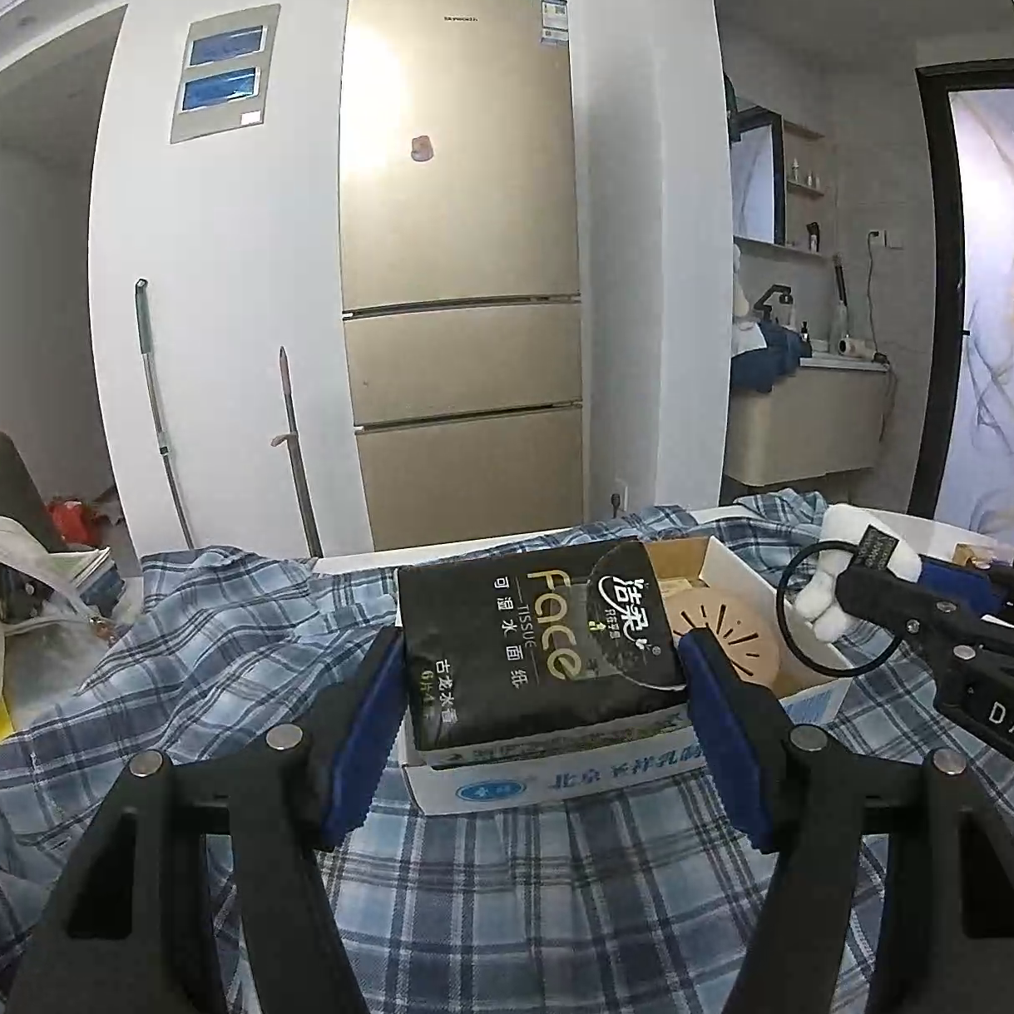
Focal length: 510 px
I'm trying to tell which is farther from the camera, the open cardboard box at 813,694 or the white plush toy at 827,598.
The open cardboard box
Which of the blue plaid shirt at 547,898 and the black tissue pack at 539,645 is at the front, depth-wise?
The black tissue pack
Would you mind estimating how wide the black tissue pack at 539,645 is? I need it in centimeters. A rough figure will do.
6 centimeters
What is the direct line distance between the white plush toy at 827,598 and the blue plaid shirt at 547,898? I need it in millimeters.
167 millimeters
